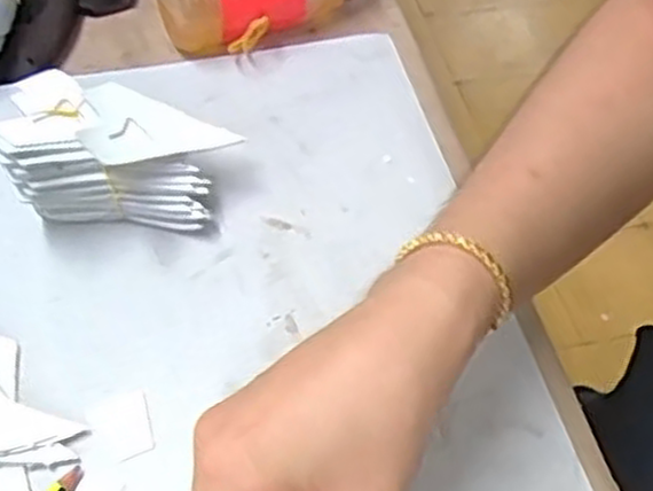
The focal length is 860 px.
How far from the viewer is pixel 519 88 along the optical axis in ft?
5.62

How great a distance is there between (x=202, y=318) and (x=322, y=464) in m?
0.14

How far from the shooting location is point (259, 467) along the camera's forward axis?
0.26 m

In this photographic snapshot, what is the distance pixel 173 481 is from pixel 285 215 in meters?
0.15

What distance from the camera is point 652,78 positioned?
0.35 meters

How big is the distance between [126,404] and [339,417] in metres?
0.12

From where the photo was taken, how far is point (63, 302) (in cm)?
38.4

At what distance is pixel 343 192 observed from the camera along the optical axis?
433 millimetres

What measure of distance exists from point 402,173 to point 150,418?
17.8cm

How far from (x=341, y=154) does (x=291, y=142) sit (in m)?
0.03

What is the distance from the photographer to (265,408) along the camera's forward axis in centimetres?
27.1

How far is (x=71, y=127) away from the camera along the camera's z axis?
1.245ft

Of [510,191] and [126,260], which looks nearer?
[510,191]

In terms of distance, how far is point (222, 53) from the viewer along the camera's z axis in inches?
19.31

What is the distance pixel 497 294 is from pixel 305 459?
0.09 metres

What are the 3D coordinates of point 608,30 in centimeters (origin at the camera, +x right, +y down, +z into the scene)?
(11.7, -8.9, 37.0)

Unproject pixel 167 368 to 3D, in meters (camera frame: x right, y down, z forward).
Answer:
(-0.068, 0.053, 0.366)

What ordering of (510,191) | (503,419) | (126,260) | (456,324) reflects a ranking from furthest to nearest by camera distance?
1. (126,260)
2. (503,419)
3. (510,191)
4. (456,324)

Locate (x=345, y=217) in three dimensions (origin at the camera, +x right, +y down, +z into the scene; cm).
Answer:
(0.9, -1.3, 42.5)

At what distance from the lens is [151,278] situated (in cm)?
39.6

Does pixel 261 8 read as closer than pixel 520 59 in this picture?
Yes

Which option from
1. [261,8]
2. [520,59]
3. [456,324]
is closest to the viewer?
[456,324]
